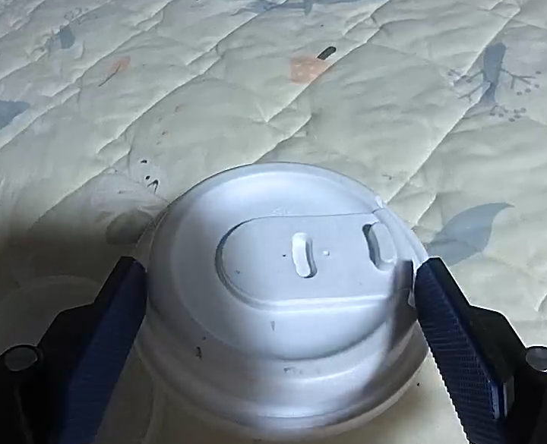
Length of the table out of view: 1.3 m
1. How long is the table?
The table is 1.3 m long.
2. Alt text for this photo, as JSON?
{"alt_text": "A white plastic sip lid between two dark gripper fingers on a pale quilted fabric"}
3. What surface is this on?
A pale quilted fabric
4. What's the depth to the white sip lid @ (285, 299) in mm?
Approximately 122 millimeters.
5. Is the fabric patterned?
Yes, it has a print.
